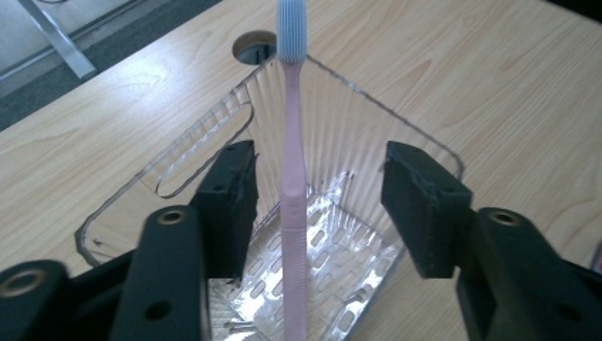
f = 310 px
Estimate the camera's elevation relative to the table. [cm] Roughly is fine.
Approx. 21 centimeters
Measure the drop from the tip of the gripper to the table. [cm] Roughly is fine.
Approx. 11 centimeters
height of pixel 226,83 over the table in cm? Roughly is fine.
Approx. 0 centimeters
